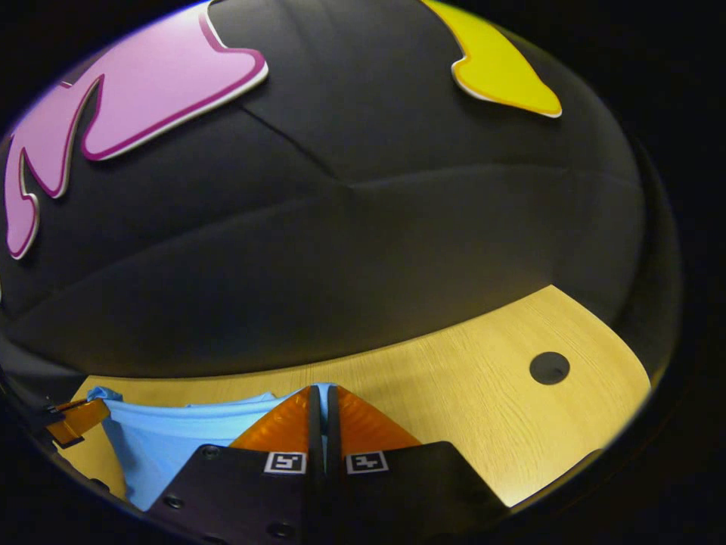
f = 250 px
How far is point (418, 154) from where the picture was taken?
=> Its depth is about 143 millimeters.
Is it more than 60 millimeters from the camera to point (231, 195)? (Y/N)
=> Y.
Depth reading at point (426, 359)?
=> Point (426, 359) sits about 272 millimeters away.
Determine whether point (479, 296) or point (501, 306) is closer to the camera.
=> Point (479, 296).
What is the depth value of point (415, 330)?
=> 295 millimeters, roughly.
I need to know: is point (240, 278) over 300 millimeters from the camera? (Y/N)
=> N.
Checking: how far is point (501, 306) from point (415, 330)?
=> It comes to 146 millimeters.
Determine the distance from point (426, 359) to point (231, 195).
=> About 277 millimeters apart.
